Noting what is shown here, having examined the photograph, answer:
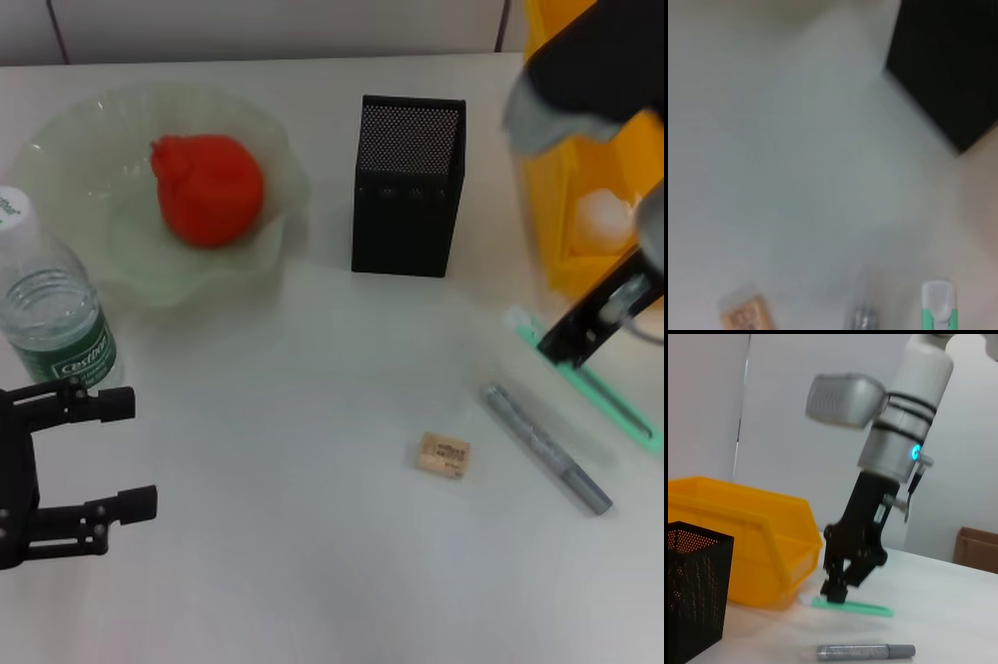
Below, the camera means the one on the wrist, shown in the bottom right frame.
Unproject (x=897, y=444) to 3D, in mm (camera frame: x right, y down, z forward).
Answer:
(67, -56, 434)

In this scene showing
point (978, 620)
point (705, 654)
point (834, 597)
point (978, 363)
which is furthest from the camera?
point (978, 363)

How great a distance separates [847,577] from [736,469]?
0.539 m

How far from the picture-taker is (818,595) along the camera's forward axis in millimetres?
568

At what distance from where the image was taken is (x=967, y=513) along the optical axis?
2699 millimetres

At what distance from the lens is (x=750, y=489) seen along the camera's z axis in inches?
23.76

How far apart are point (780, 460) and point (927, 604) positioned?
1.486ft

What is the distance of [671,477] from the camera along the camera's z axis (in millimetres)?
708

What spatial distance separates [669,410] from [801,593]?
1.202 feet

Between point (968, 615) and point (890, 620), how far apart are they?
129 millimetres

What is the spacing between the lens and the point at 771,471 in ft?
2.982

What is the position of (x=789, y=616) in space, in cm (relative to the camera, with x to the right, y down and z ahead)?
(-5.2, 14.0, 49.7)

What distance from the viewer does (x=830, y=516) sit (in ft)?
2.958

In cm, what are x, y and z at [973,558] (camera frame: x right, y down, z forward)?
(79.7, 33.8, 241.6)

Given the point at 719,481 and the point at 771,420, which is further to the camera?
the point at 771,420

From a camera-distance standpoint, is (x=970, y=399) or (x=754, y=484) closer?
(x=754, y=484)

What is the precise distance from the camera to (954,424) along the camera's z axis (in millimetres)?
2606

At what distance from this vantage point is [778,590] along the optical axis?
18.85 inches

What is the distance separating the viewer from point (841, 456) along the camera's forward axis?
876mm

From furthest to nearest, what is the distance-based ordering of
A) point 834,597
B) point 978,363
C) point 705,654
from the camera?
point 978,363 → point 834,597 → point 705,654

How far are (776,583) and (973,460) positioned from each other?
2368 mm

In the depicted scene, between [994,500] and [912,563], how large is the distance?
2072 mm

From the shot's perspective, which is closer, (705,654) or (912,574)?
(705,654)
